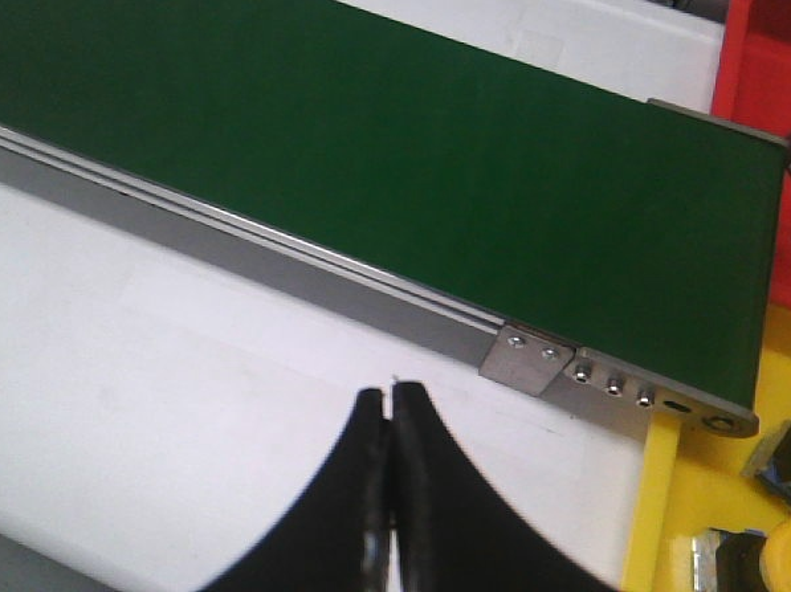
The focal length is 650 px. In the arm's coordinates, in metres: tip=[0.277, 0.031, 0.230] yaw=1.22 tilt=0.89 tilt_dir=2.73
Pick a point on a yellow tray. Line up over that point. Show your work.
Yellow tray: at (694, 489)
Where the gripper would land: (366, 564)
Error right in the image ≈ 0.164 m
Error up in the image ≈ 0.032 m
Image right, in the arm's axes = (cos(yaw), sin(yaw)) = (cos(1.22), sin(1.22)) = (0.344, 0.939)
Image up, in the arm's axes = (-sin(yaw), cos(yaw)) = (-0.939, 0.344)
Move = error right × image right + error up × image up = 0.164 × (0.344, 0.939) + 0.032 × (-0.939, 0.344) = (0.026, 0.165) m
Goal = tip + move = (0.277, 0.031) + (0.026, 0.165) = (0.303, 0.196) m
Distance to move = √(0.026² + 0.165²) = 0.167 m
Lined up before moving (within 0.02 m)? 0.167 ≥ 0.02, so no
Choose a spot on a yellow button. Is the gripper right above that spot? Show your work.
Yellow button: at (789, 548)
Where the gripper would land: (366, 564)
Error right in the image ≈ 0.156 m
Error up in the image ≈ -0.004 m
Image right, in the arm's axes = (cos(yaw), sin(yaw)) = (cos(1.22), sin(1.22)) = (0.344, 0.939)
Image up, in the arm's axes = (-sin(yaw), cos(yaw)) = (-0.939, 0.344)
Move = error right × image right + error up × image up = 0.156 × (0.344, 0.939) + (-0.004) × (-0.939, 0.344) = (0.057, 0.145) m
Goal = tip + move = (0.277, 0.031) + (0.057, 0.145) = (0.334, 0.176) m
Distance to move = √(0.057² + 0.145²) = 0.156 m
Lined up (within 0.02 m)? 0.156 ≥ 0.02, so no
